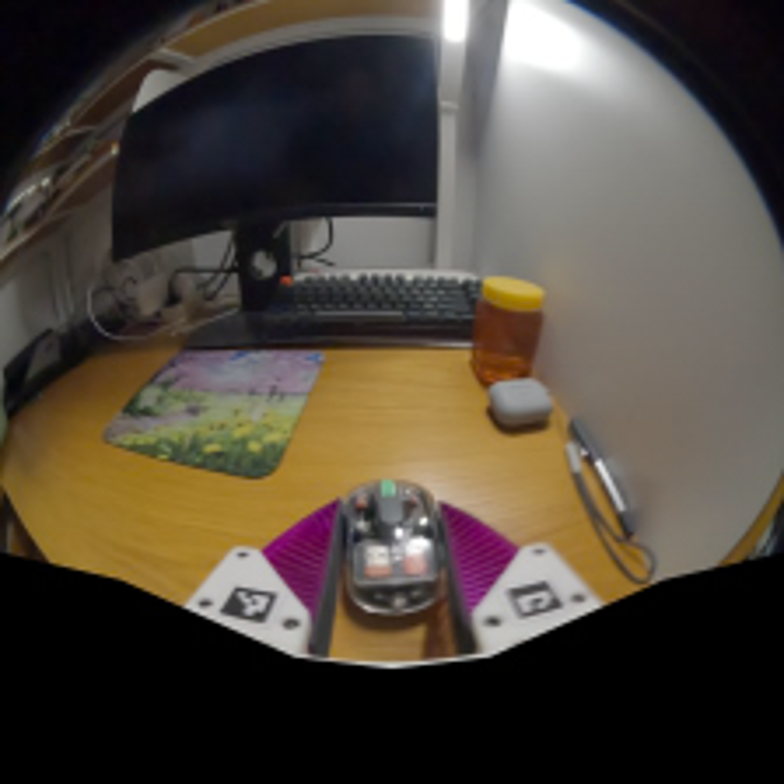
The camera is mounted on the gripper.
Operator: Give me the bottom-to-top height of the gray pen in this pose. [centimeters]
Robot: 1.6
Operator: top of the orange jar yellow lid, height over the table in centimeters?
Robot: 11.6
